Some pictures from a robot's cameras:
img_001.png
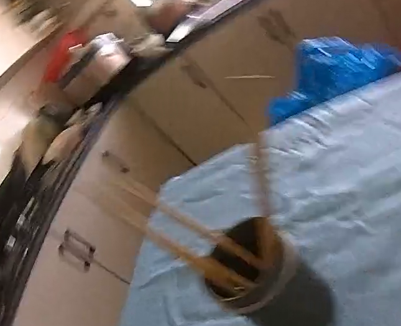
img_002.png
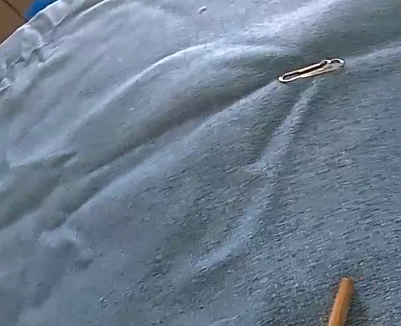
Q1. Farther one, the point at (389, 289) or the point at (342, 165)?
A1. the point at (342, 165)

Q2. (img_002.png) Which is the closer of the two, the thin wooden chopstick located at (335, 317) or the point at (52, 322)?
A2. the thin wooden chopstick located at (335, 317)

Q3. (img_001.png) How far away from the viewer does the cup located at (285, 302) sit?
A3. approx. 11.0 inches

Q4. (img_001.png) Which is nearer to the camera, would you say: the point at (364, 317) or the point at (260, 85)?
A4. the point at (364, 317)

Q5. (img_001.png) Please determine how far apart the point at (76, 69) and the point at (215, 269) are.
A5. approx. 60.7 inches

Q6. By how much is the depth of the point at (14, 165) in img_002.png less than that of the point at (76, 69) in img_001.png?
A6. 55.3 inches

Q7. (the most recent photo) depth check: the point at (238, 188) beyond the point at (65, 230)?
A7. no

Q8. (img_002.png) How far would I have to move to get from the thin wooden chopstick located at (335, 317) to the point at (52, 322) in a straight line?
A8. approx. 5.2 inches

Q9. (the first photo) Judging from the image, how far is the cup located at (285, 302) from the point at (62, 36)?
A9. approx. 88.6 inches

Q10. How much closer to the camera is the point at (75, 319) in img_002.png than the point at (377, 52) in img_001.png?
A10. 21.1 inches

